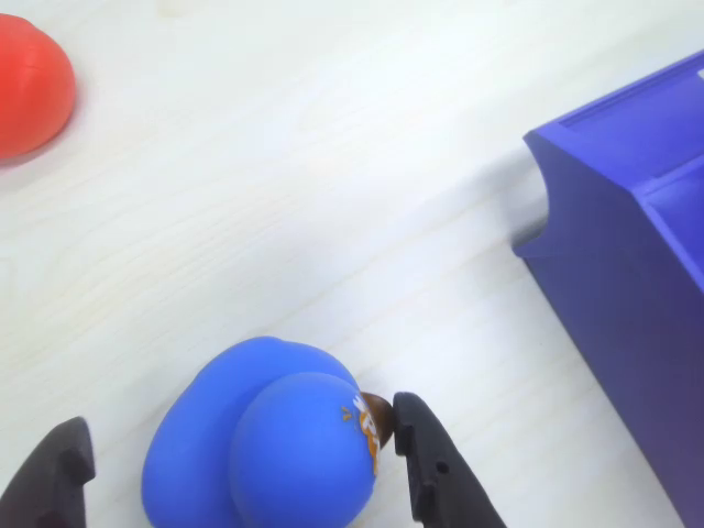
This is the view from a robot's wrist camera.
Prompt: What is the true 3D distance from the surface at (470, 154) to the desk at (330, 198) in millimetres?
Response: 55 mm

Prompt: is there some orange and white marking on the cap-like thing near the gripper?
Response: yes, there's a small orange and white design on it.

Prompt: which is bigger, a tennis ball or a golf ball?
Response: a tennis ball

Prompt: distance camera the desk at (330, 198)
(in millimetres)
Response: 140 mm

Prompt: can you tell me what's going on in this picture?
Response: a black two-fingered gripper is reaching in over a pale wood-look surface, with a smooth blue object that looks a bit like a cap between its fingers. part of a dark blue container is on the right, and something red is cut off at the top left.

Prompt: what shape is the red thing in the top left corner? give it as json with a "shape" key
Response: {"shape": "rounded"}

